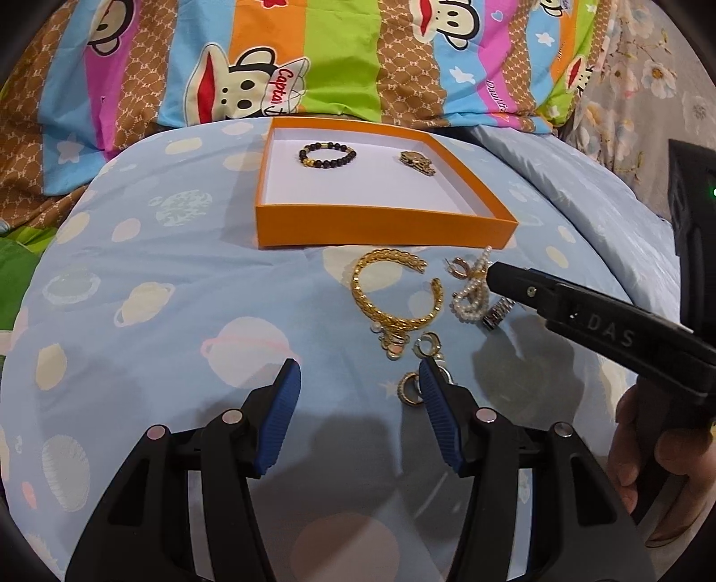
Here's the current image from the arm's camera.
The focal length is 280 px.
> Compute the depth of pixel [210, 142] in camera coordinates. I need it in metres. Digits only.
0.275
> Tell me how far into the scene pixel [449, 100] sits, measured from the camera. I need it in metres. Digits only.
0.443
> Can you tell how far pixel [553, 242] is from the camera in metres? Digits only.
0.268
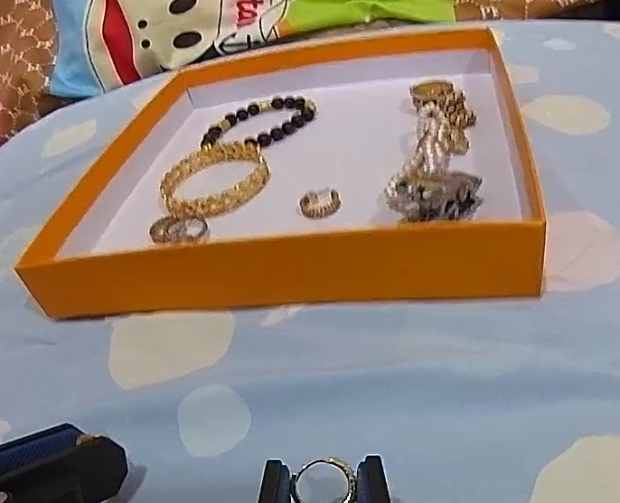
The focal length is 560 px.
> Compute the depth of pixel [561, 309] in camera coordinates. I need it in metres. Digits only.
0.172
> Tell me how far into the scene pixel [236, 289] sits, measured from the camera. I need it in metres. Digits only.
0.203
> Can you tell how far pixel [32, 197] is from the camera in metres? Digits only.
0.357
